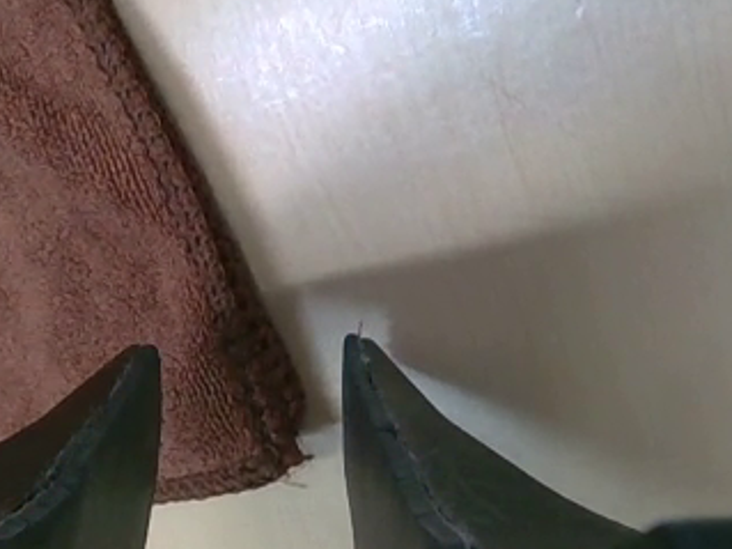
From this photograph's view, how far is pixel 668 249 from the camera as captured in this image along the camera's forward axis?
0.13 m

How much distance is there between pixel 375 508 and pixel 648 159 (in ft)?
0.20

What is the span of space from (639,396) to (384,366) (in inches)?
1.54

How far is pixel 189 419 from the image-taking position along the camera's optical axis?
177 mm

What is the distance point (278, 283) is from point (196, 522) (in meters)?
0.06

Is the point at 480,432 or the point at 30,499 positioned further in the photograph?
the point at 480,432

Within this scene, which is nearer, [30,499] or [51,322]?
[30,499]

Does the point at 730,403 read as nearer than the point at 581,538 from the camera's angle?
No

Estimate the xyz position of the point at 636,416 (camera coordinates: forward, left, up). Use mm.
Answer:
(140, -40, -21)

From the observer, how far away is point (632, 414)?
14.1cm

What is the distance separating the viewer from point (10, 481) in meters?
0.09

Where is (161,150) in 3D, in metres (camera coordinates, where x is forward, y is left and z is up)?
(0.159, 0.036, 0.022)

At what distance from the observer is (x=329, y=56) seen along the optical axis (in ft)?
0.47

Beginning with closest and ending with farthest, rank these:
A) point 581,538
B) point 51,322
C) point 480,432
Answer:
point 581,538, point 480,432, point 51,322

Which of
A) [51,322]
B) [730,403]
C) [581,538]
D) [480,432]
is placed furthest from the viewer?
[51,322]

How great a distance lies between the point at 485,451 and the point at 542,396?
0.05 meters

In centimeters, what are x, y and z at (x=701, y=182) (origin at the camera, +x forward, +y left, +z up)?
(12.5, -4.4, 1.2)

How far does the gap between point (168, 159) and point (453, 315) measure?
0.06 metres

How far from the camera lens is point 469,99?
0.444 feet

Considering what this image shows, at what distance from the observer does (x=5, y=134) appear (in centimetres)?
17.1

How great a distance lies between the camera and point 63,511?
0.272ft

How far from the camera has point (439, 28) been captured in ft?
0.44

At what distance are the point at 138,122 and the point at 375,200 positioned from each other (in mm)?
46
